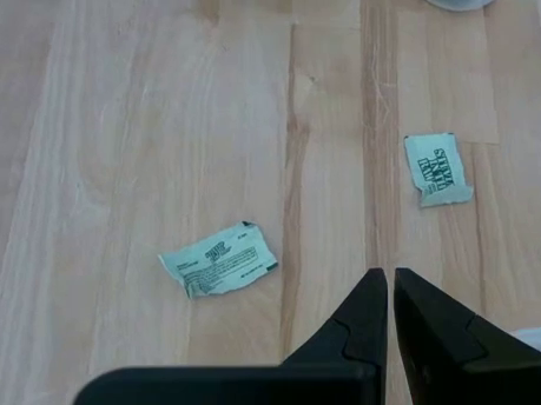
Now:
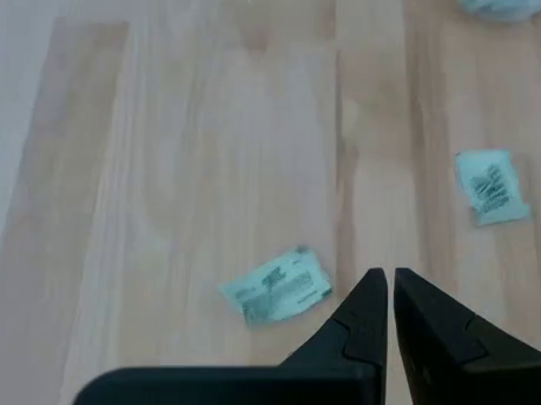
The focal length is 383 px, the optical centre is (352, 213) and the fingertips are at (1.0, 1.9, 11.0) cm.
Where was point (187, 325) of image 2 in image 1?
[124, 297]
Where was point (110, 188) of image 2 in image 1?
[41, 155]
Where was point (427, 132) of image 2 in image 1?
[378, 113]
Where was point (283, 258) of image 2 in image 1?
[228, 232]
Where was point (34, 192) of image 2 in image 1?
out of view
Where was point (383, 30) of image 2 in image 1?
[340, 6]
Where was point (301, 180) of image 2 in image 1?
[249, 155]
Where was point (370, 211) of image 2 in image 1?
[319, 189]
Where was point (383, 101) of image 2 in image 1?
[336, 80]
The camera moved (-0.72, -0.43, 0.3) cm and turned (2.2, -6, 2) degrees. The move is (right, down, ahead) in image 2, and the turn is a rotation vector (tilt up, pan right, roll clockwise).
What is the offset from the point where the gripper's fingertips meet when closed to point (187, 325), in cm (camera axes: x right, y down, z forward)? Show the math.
Match in image 1: (124, 297)
Lens distortion: small, but the parallax is too slight for a reliable depth
Estimated depth ≈ 20.1 cm
Right of the camera = (x - centre x) × depth / focal length = (187 - 352) × 20.1 / 383 = -8.7 cm
Down from the camera = (y - centre y) × depth / focal length = (325 - 213) × 20.1 / 383 = 5.9 cm
From the fingertips = (right, down, depth) - fingertips = (-8.7, 5.9, 20.1) - (1.0, 1.9, 11.0) = (-9.7, 4.0, 9.1) cm
Is that point where the fingertips would close? no
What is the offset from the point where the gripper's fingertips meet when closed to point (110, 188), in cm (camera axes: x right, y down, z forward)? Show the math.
Match in image 1: (41, 155)
Lens distortion: small
With the camera's turn undone = (41, 155) rotated by (-2.2, 6, -2) degrees = (102, 183)
Parallax in x = 102 - 110 = -8 px, too small to triangulate
Estimated depth ≈ 22.1 cm
Right of the camera = (x - centre x) × depth / focal length = (110 - 352) × 22.1 / 383 = -14.0 cm
Down from the camera = (y - centre y) × depth / focal length = (188 - 213) × 22.1 / 383 = -1.4 cm
From the fingertips = (right, down, depth) - fingertips = (-14.0, -1.4, 22.1) - (1.0, 1.9, 11.0) = (-15.0, -3.3, 11.1) cm
Is that point where the fingertips would close? no
